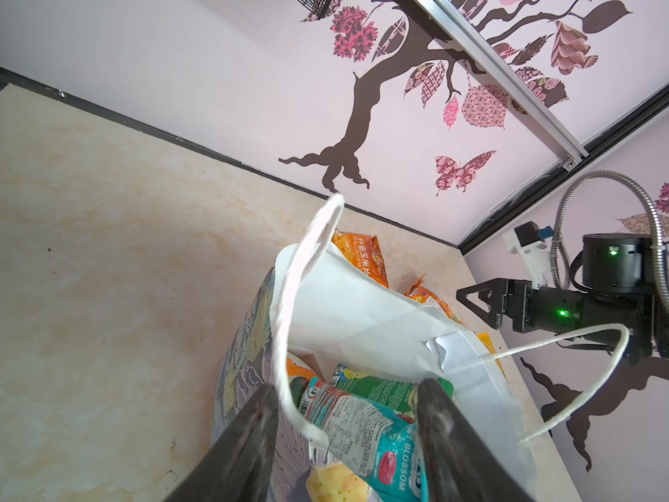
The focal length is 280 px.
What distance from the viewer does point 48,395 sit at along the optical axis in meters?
0.282

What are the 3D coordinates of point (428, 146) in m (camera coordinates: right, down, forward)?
(0.241, -0.250, 0.694)

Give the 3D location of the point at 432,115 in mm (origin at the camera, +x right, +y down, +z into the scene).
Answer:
(227, -294, 627)

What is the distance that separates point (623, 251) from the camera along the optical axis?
0.298 metres

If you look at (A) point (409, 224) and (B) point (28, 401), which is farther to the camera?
(A) point (409, 224)

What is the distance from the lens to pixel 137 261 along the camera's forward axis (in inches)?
15.21

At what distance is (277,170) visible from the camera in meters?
0.658

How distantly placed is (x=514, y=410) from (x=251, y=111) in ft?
1.935

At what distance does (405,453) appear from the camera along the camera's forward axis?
20.4 cm

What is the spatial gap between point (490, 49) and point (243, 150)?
0.522 m

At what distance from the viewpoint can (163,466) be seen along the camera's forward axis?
297mm

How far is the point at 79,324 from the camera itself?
1.051 ft

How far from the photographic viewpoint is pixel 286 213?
23.33 inches

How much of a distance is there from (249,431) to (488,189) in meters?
0.955

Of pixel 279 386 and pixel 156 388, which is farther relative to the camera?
pixel 156 388

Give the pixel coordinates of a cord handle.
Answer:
[282, 327]

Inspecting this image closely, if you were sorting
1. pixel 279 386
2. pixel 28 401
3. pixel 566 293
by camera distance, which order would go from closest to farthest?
pixel 279 386 → pixel 28 401 → pixel 566 293

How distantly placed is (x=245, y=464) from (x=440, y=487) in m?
0.051
